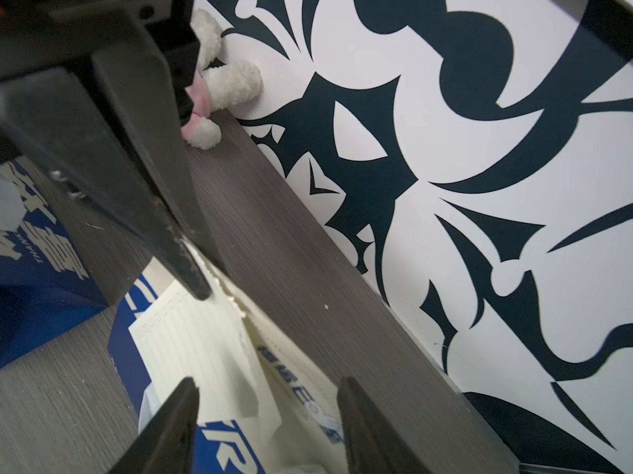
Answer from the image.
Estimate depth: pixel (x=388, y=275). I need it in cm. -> 50.8 cm
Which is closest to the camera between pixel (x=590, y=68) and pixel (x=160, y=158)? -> Pixel (x=160, y=158)
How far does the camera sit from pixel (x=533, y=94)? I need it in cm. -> 31.6 cm
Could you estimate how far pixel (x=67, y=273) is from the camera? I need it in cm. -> 23.0 cm
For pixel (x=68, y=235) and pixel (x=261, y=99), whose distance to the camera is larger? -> Pixel (x=261, y=99)
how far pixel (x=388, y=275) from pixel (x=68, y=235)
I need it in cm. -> 49.3 cm
